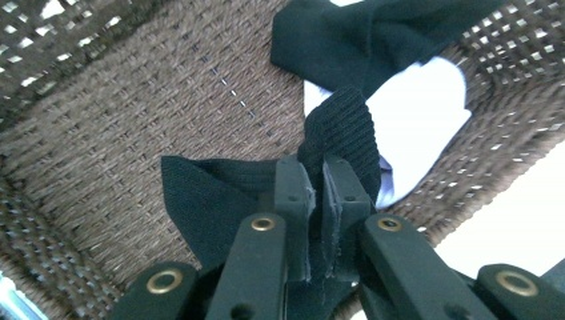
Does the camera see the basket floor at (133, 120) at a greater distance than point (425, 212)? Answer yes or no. yes
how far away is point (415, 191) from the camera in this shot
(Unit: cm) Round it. Close to 22 centimetres.
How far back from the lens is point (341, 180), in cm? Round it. 9 centimetres or so.
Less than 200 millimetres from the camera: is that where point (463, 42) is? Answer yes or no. no
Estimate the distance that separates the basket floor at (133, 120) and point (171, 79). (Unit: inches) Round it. Approximately 2 inches.
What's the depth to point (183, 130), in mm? 251 millimetres from the camera.
